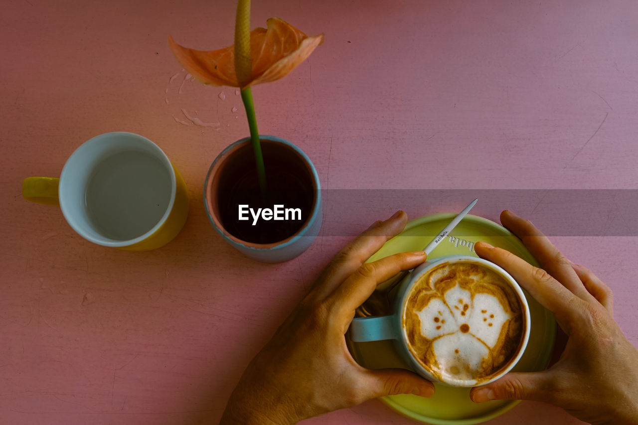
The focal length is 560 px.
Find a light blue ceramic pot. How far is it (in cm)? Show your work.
Pixel: (277, 247)
Endpoints: (220, 154), (302, 252)
Apparent size = sqrt((302 - 220)^2 + (252 - 154)^2) = 128 px
Physical size: about 8.4 cm
Depth = focal length * physical size / apparent size = 560 * 8.4 / 128 = 36.8 cm
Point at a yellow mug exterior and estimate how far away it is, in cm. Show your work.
Pixel: (148, 243)
Endpoints: (22, 188), (186, 221)
Apparent size = sqrt((186 - 22)^2 + (221 - 188)^2) = 167 px
Physical size: about 11.8 cm
Depth = focal length * physical size / apparent size = 560 * 11.8 / 167 = 39.6 cm
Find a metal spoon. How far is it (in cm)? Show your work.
Pixel: (382, 294)
Endpoints: (363, 315), (476, 198)
Apparent size = sqrt((476 - 363)^2 + (315 - 198)^2) = 163 px
Physical size: about 12.0 cm
Depth = focal length * physical size / apparent size = 560 * 12.0 / 163 = 41.2 cm
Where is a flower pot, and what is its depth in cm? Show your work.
Pixel: (250, 207)
Endpoints: (229, 146), (300, 253)
Apparent size = sqrt((300 - 229)^2 + (253 - 146)^2) = 128 px
Physical size: about 9.3 cm
Depth = focal length * physical size / apparent size = 560 * 9.3 / 128 = 40.7 cm
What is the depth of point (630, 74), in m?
0.474
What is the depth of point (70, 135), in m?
0.473
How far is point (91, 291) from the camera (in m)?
0.458
